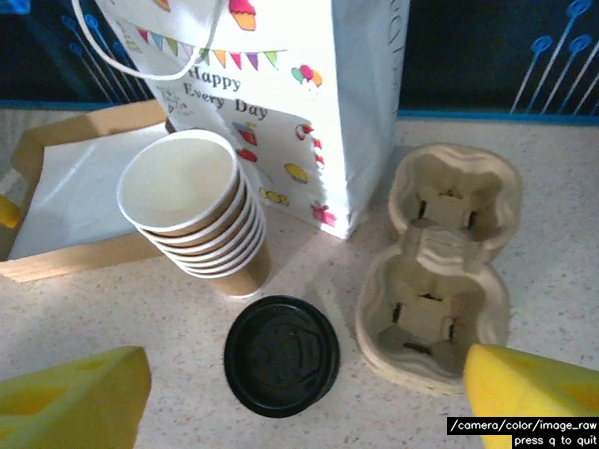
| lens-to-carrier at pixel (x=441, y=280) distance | 29.9 cm |
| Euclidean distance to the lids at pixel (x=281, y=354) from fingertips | 21.9 cm |
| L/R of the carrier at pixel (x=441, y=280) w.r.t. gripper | right |
